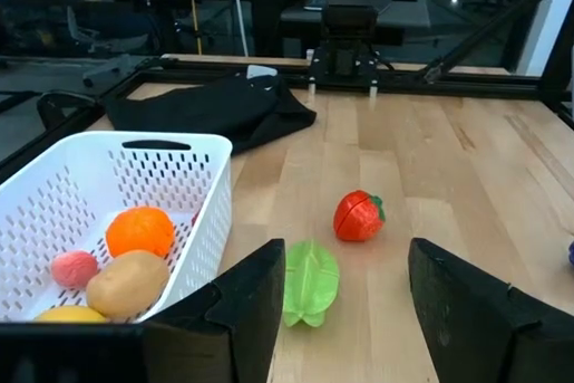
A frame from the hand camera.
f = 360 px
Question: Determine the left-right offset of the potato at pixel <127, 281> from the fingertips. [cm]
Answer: 13.6 cm left

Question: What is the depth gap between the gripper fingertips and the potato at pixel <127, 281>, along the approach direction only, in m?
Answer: Approx. 0.109 m

